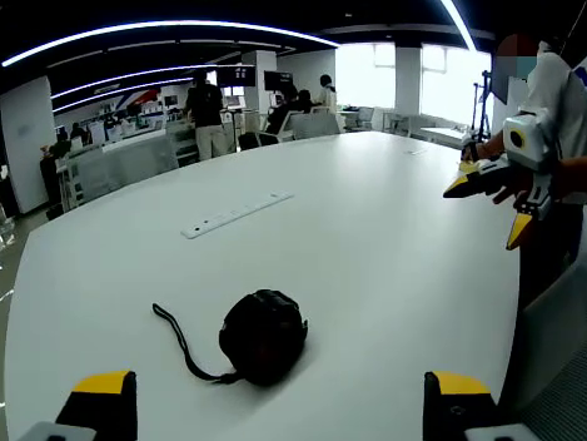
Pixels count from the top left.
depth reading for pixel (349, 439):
7.0 inches
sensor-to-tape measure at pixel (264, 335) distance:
8.7 inches
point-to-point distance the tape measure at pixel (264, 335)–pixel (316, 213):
16.1 inches
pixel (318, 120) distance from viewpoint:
67.0 inches
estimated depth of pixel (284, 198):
26.8 inches
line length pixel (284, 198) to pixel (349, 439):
22.4 inches
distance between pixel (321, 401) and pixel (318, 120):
67.6 inches
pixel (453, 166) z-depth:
45.3 inches
